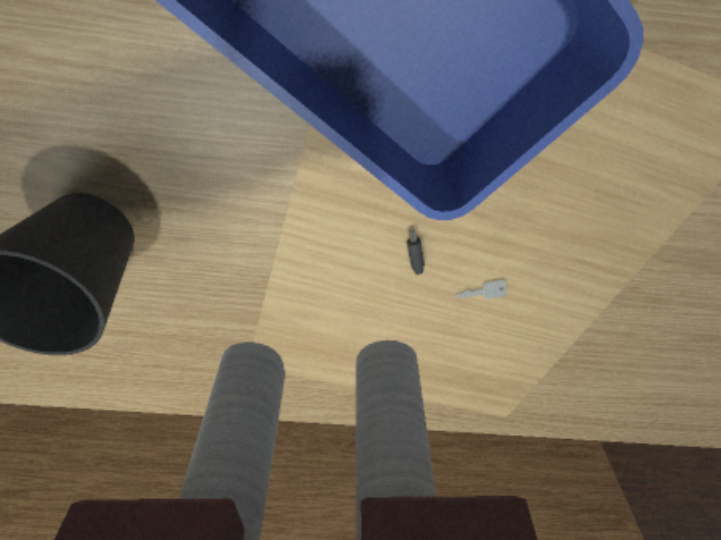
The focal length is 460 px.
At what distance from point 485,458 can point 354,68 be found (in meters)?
0.760

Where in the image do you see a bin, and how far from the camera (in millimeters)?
[422,65], 281 millimeters

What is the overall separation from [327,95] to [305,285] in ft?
0.558

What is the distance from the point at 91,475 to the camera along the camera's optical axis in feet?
2.378

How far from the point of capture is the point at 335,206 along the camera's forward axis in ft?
1.129

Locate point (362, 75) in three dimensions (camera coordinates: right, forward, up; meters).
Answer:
(0.001, 0.284, 0.119)

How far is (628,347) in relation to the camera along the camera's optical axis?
44.5cm

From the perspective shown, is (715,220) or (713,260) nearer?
(715,220)

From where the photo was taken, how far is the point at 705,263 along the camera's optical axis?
15.04 inches

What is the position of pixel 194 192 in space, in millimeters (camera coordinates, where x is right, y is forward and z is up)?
(-122, 336, 57)

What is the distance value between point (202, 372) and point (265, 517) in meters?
0.374

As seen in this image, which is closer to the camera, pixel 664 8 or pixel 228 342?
pixel 664 8

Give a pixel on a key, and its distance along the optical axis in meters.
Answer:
[487, 289], 0.391 meters

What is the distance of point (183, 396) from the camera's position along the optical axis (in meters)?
0.487

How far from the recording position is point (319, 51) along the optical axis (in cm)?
27.5

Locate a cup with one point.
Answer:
[40, 293]

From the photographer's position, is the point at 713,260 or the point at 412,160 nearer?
the point at 412,160

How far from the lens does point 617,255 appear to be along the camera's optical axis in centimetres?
37.5

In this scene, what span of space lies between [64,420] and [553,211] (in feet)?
2.811

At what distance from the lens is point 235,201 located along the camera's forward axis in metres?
0.341

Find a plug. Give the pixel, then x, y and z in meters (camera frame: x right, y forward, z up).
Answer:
(415,252), at (0.043, 0.357, 0.014)
